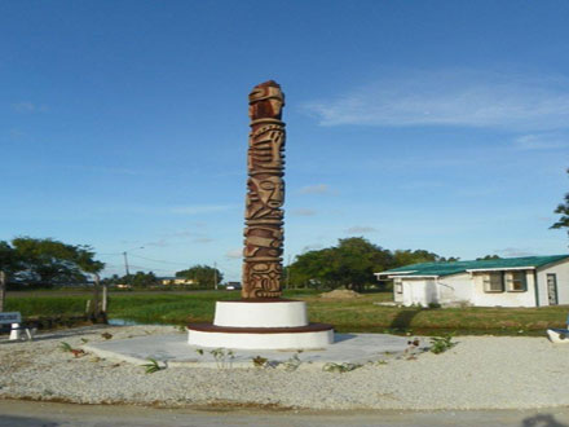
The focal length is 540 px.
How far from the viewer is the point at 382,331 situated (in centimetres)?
2082

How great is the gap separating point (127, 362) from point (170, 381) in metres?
1.89

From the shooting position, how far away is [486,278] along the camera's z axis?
1202 inches

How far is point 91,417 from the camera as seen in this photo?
6641mm

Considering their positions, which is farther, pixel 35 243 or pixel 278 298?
pixel 35 243

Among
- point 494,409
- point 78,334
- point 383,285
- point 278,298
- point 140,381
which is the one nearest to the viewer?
point 494,409

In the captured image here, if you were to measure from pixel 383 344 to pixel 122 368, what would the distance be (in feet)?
18.4

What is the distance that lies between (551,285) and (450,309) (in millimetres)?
6929

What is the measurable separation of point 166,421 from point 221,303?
6038mm

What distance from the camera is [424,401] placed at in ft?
23.6

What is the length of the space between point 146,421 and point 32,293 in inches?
1553

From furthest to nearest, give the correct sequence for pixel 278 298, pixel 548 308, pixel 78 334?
pixel 548 308 > pixel 78 334 > pixel 278 298

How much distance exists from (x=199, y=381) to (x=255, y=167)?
594 centimetres

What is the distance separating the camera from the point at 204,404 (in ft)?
23.8

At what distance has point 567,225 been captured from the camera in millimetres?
32443

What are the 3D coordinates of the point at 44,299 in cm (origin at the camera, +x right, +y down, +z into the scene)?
(-1364, 491, 3188)

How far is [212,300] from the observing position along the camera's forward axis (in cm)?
4154

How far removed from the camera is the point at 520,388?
7.86 metres

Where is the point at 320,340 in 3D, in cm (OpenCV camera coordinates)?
(77, 275, 1169)

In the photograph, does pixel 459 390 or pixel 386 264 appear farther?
pixel 386 264

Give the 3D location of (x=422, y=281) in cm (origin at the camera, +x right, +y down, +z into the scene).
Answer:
(826, 407, 3208)

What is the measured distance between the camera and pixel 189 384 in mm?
8222

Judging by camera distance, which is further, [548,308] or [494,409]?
[548,308]
